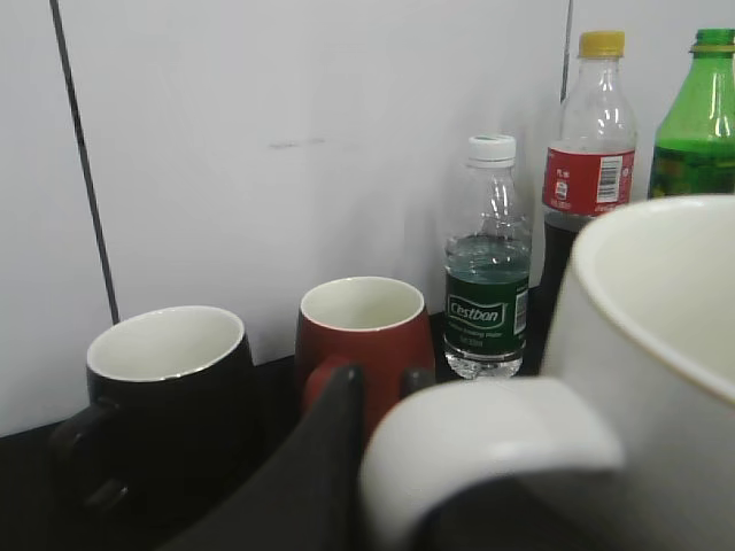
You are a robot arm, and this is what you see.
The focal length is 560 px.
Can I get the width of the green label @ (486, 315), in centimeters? about 4.9 centimeters
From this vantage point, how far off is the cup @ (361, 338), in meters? about 0.286 meters
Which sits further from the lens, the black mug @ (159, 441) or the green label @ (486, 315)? the green label
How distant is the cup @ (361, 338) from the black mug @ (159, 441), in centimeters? about 10.4 centimeters
